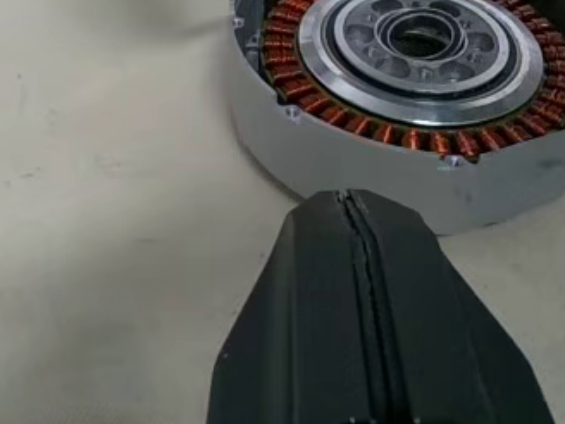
<question>Looking at this photo, what's the depth of the surface at (59, 374)? Give it in centimeters. Answer in JSON.</question>
<answer>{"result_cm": 12.7}</answer>
<question>am i right that the surface at (312, 219) is further from camera than the surface at (105, 318)
Answer in JSON.</question>
<answer>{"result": false}</answer>
<question>Let me check the distance from the motor housing seen at (419, 93) to the surface at (405, 390). Give it in centimeters. Answer in JSON.</question>
<answer>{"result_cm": 9.9}</answer>
<question>How do the surface at (405, 390) and the surface at (47, 145) compare, which is closer to the camera? Answer in JSON.</question>
<answer>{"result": "surface at (405, 390)"}</answer>
<question>Estimate how far from the lens the surface at (553, 224) is. Give it in centimeters. Answer in JSON.</question>
<answer>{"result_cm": 15.7}</answer>
<question>Work out how far the motor housing seen at (419, 93) is from the camera's viewpoint. Give it in centimeters. Answer in JSON.</question>
<answer>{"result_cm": 15.0}</answer>
